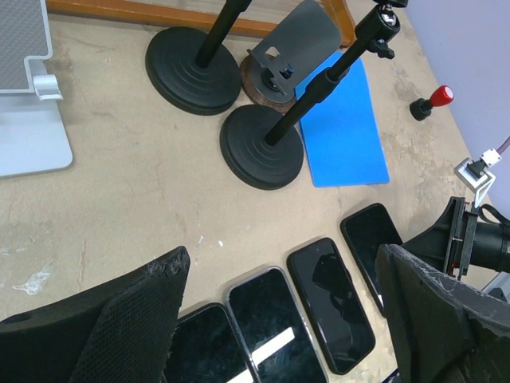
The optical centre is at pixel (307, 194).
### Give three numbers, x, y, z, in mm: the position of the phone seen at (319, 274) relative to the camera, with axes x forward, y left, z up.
(410, -15, -96)

